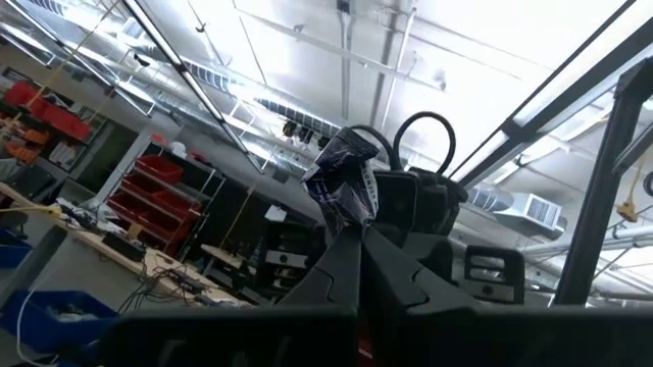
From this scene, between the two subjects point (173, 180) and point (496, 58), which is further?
point (173, 180)

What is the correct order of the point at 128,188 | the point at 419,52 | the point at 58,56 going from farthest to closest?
the point at 58,56 → the point at 128,188 → the point at 419,52

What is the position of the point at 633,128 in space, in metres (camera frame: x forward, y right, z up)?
(0.637, 0.592, 0.112)

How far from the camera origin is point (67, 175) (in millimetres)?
2163

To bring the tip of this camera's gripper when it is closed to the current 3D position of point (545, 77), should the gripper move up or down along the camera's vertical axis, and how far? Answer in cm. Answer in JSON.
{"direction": "up", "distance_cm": 55.8}

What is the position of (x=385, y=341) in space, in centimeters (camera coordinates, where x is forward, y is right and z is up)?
(7.4, 1.3, -3.5)

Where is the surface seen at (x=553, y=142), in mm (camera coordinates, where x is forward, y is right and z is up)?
(2968, 2034, 403)

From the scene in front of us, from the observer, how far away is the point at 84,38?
4.62 meters

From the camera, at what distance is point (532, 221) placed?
3.63 metres

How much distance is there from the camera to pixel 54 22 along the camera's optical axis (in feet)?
15.46

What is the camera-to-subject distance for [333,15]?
2.92 m

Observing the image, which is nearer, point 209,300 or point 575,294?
point 575,294

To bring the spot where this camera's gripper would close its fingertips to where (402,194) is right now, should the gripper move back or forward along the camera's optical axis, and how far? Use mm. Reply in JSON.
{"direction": "forward", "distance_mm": 147}

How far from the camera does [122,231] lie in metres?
2.28

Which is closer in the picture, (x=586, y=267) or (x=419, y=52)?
(x=586, y=267)

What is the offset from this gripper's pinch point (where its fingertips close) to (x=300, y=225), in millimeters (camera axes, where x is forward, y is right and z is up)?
(146, -32, -11)

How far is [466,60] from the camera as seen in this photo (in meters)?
2.65

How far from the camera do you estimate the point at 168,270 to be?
2031 mm

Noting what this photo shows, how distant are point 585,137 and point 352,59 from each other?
216.3cm

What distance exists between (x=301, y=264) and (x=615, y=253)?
447.3 centimetres

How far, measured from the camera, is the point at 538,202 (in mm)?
3681

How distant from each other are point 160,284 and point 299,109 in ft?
9.95

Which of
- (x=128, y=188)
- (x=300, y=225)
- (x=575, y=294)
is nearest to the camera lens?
(x=300, y=225)

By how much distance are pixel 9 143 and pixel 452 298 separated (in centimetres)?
307.1

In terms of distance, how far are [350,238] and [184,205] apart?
5.03 metres

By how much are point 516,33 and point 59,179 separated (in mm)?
3222

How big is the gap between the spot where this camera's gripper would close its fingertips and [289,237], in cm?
15.7
